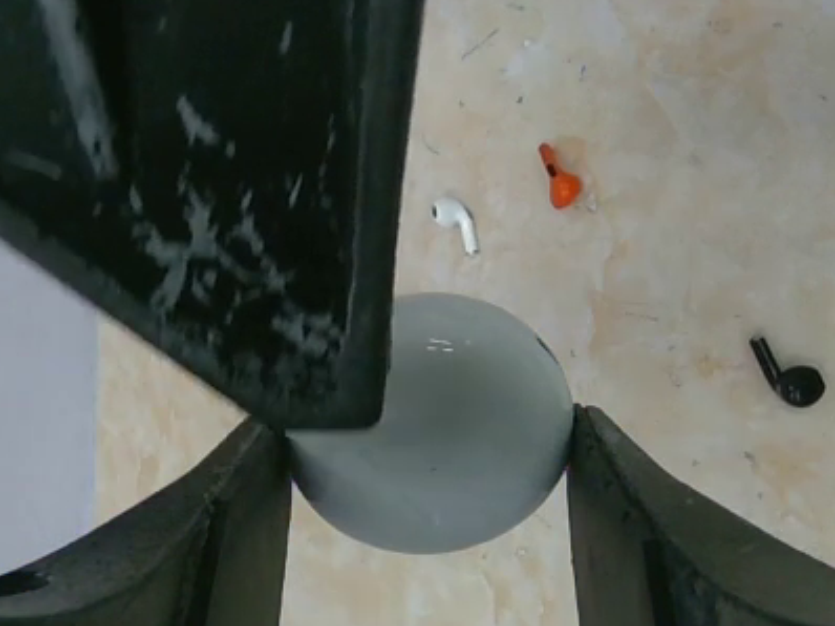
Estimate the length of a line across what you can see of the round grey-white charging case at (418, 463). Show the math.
Actual span: about 4.7 cm
Edges: (356, 539), (530, 329)
Span in pixels = sqrt((530 - 356)^2 + (539 - 329)^2) = 273 px
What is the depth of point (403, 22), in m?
0.06
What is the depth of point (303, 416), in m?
0.08
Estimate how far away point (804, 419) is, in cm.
30.7
